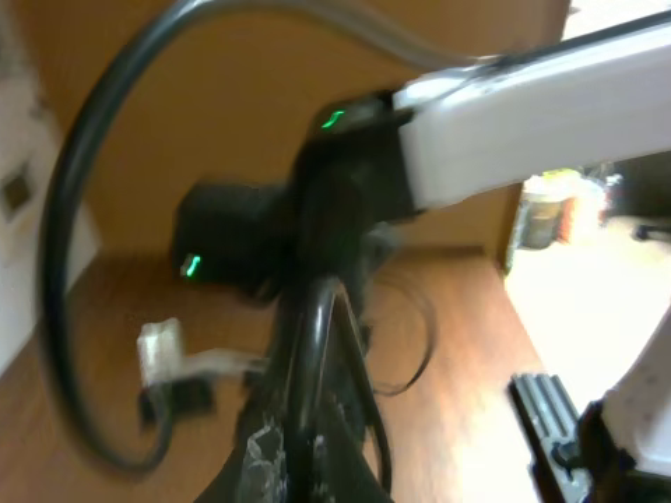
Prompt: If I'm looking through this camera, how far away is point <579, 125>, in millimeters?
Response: 215

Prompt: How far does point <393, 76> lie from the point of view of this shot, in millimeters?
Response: 744

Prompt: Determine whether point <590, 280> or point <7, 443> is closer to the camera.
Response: point <7, 443>

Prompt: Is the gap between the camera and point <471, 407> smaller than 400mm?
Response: Nope

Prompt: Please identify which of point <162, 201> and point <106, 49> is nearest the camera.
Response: point <106, 49>

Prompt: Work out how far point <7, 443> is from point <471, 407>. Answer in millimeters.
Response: 603

